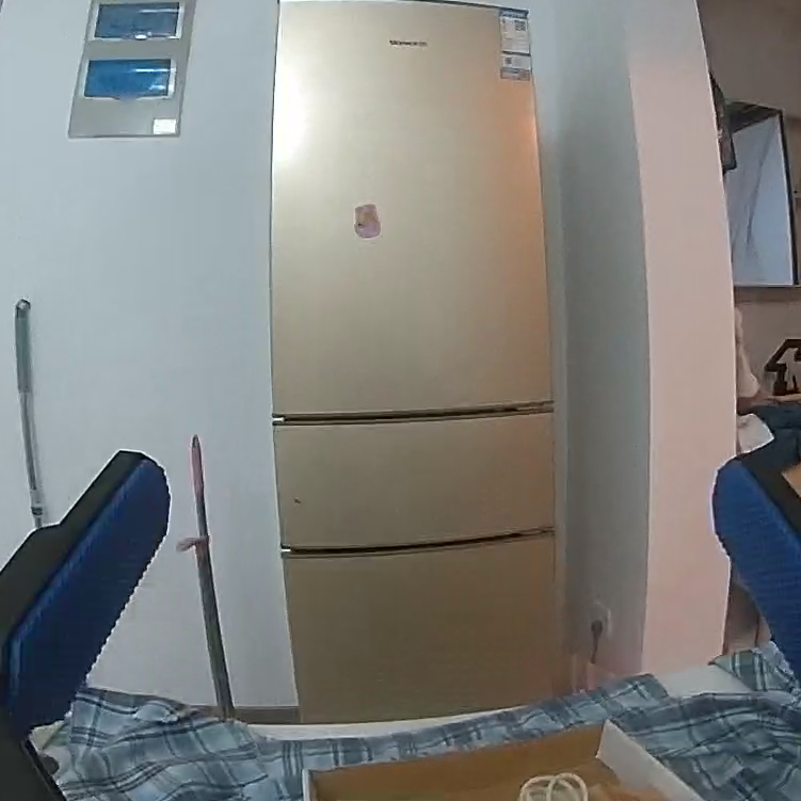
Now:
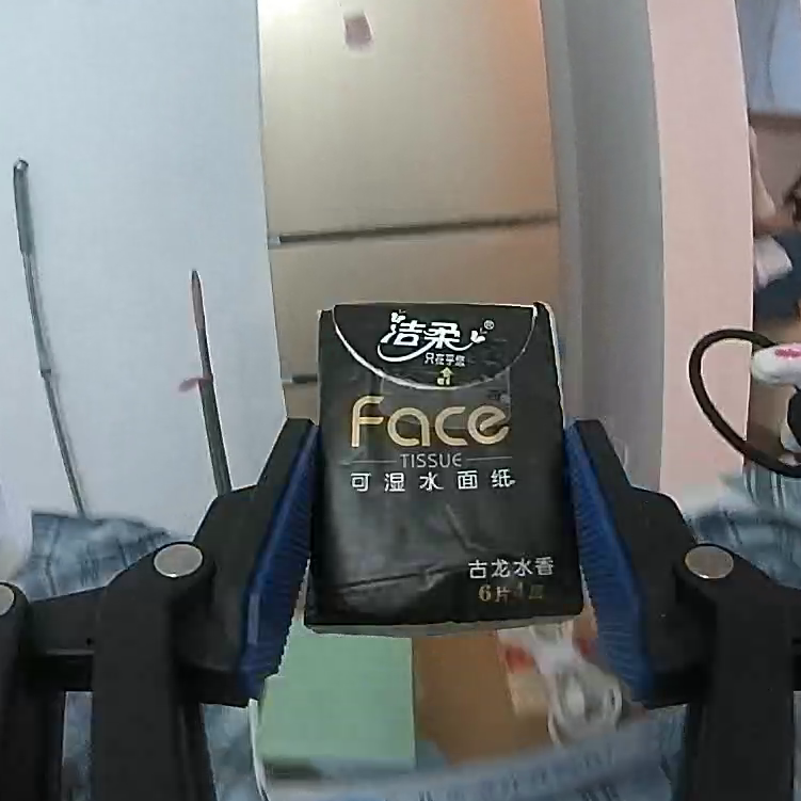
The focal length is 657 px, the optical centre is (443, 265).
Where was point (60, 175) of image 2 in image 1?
[62, 319]
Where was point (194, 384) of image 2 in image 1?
[191, 545]
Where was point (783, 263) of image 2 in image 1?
[765, 437]
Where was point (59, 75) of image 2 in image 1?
[66, 219]
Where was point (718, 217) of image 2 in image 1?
[704, 396]
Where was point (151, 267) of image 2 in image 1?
[149, 421]
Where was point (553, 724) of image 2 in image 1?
out of view
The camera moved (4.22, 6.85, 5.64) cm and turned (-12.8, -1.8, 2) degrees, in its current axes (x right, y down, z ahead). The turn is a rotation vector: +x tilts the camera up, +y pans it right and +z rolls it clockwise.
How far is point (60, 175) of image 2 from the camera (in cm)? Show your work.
In image 1: (62, 319)
Lens distortion: too large to triangulate
Estimated depth ≈ 147.8 cm
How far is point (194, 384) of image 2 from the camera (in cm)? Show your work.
In image 1: (191, 545)
Lens distortion: too large to triangulate
Estimated depth ≈ 123.2 cm
